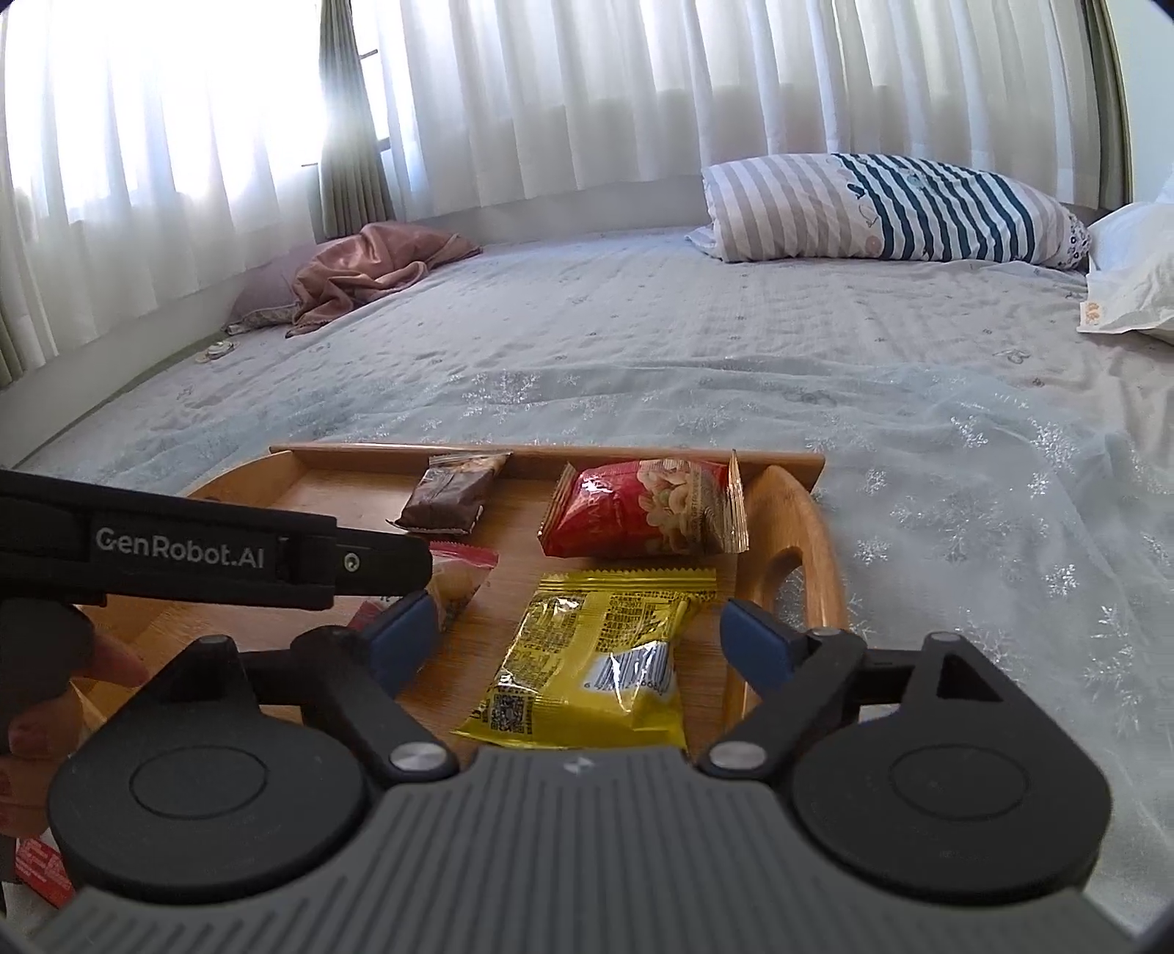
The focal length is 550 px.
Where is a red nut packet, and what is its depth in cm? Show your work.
Position in the image: (674, 505)
Endpoints: (545, 517), (744, 502)
Size in the image = √((744 - 545)² + (517 - 502)²) = 200 px
Actual size ≈ 8.6 cm
Depth = focal length · actual size / size in the image = 550 · 8.6 / 200 = 23.6 cm
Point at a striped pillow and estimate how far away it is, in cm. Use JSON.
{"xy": [772, 207], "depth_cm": 88.1}
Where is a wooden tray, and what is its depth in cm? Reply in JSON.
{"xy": [360, 485], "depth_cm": 33.4}
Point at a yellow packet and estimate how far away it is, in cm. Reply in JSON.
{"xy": [585, 677], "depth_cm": 16.7}
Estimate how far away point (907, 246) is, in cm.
83.8
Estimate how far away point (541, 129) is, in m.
1.352
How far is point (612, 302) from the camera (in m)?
0.718
